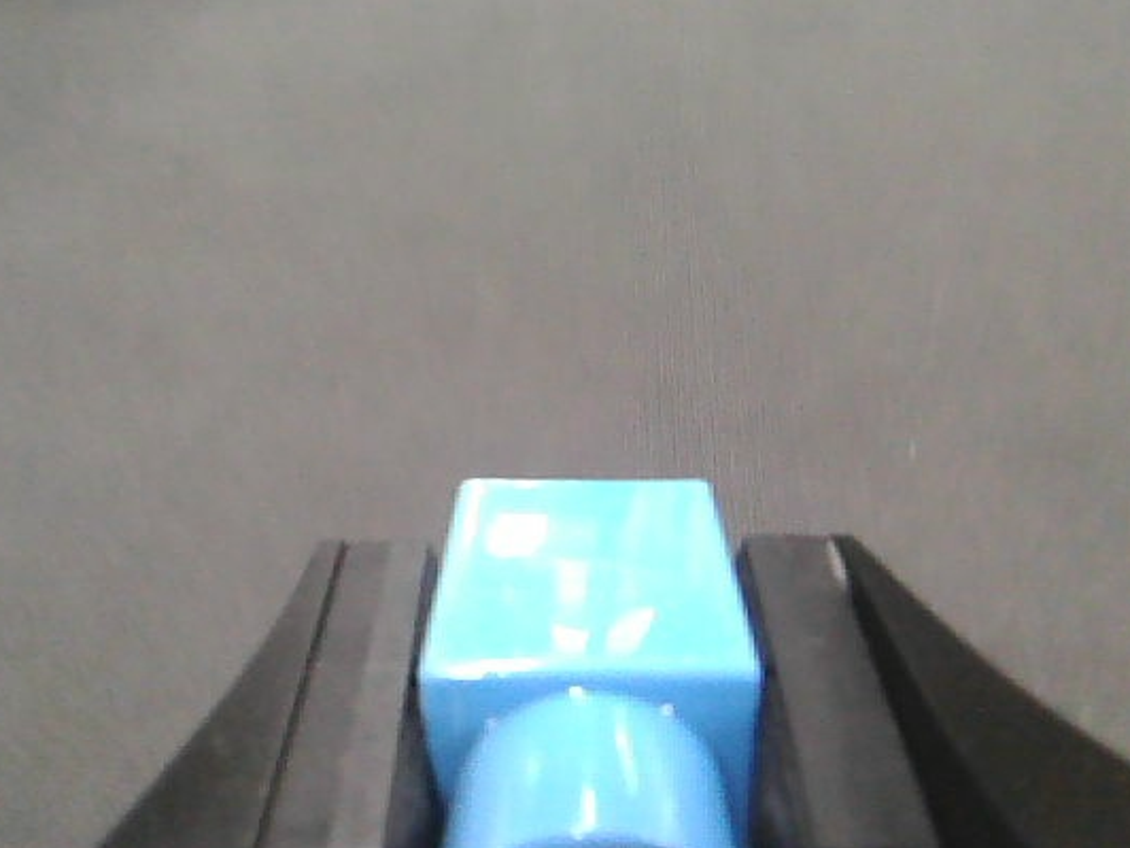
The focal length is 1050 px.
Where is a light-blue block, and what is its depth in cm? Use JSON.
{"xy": [578, 583], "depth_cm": 10.6}
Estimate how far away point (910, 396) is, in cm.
39.4
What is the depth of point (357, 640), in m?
0.099
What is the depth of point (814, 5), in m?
0.618
